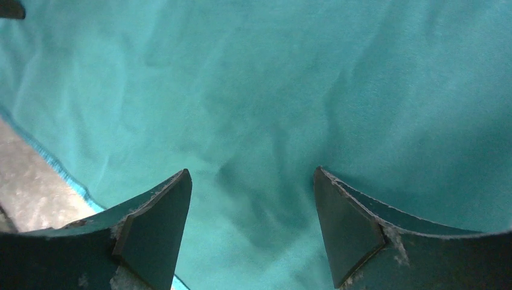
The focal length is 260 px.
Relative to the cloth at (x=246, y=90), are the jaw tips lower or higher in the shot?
Lower
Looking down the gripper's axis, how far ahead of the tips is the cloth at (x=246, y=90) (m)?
0.051
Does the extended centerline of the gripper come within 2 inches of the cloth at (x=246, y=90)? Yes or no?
Yes
